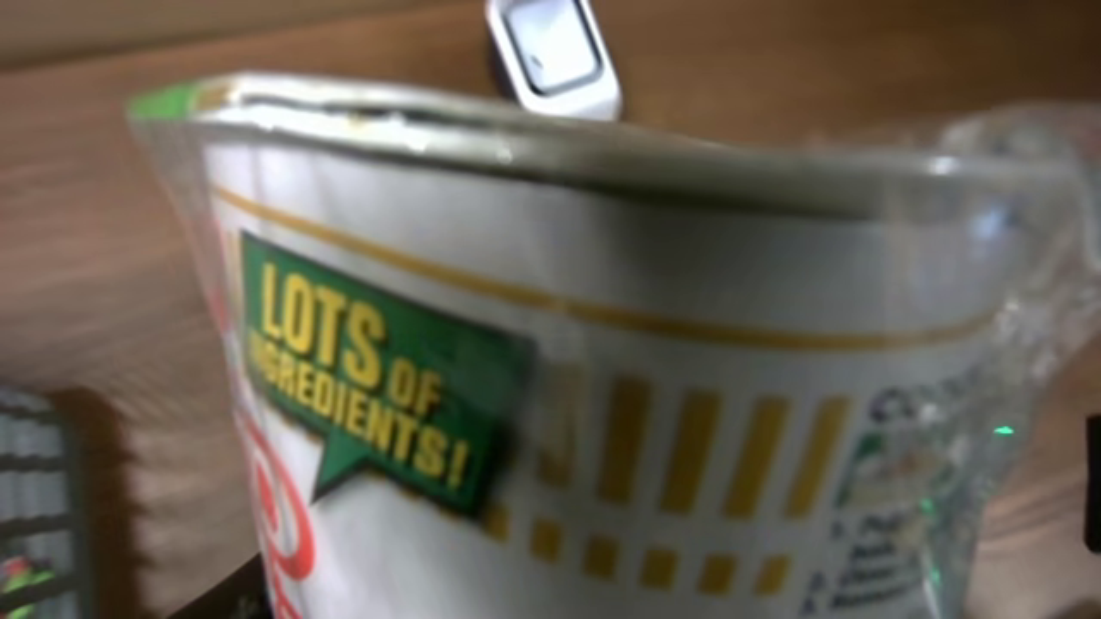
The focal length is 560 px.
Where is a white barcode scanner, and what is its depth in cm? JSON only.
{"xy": [556, 74], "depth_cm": 45.8}
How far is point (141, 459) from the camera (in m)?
0.403
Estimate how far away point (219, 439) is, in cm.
41.3
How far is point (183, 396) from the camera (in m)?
0.417
